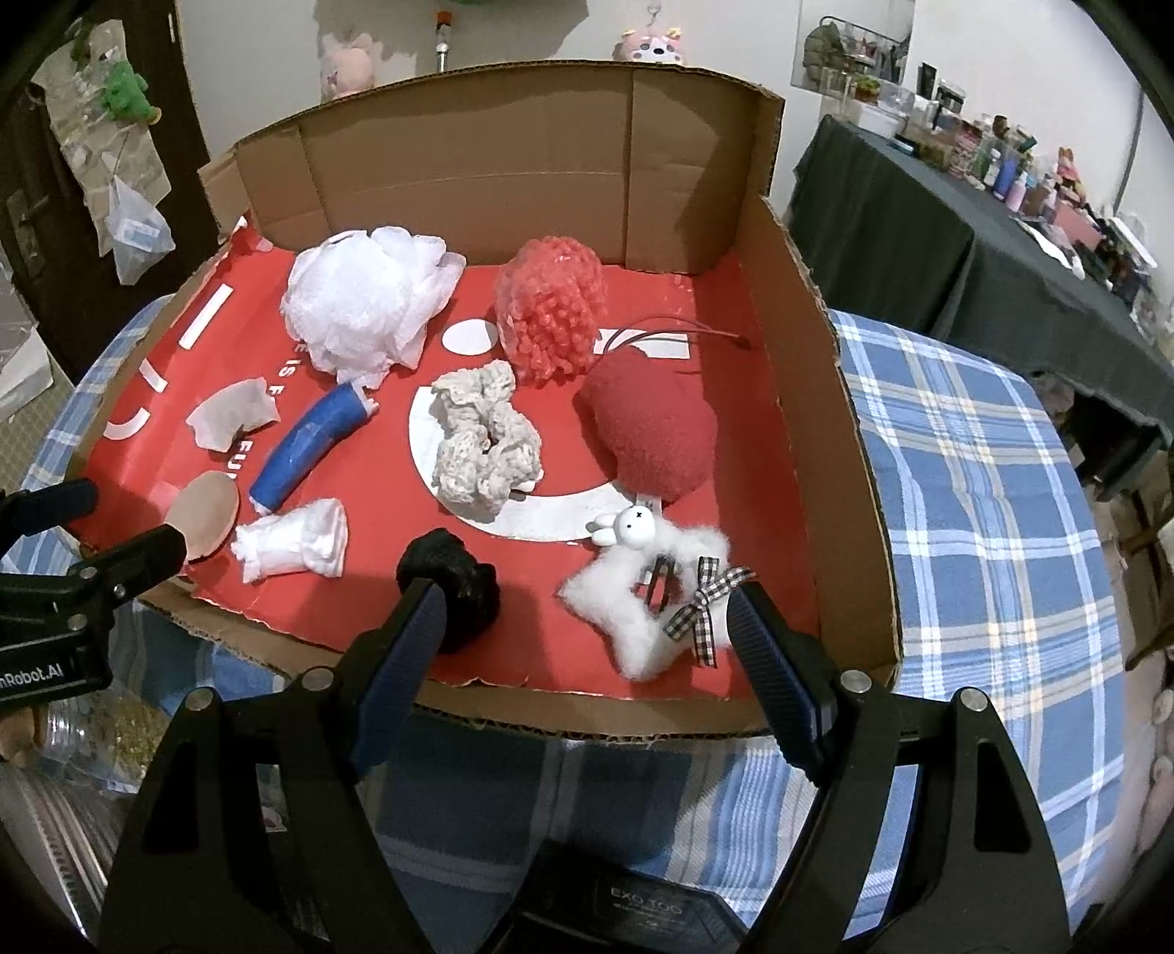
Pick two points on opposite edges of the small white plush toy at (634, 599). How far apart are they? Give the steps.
Physical size: about 4.9 cm
Edge pixels: (612, 649), (669, 521)
Size in the image = sqrt((669 - 612)^2 + (649 - 521)^2) = 140 px
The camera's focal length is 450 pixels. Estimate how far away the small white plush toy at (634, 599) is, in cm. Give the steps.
Distance from the camera = focal length * physical size / size in the image = 450 * 4.9 / 140 = 15.8 cm
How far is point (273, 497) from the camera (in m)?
0.171
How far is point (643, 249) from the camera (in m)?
0.262
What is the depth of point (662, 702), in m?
0.128
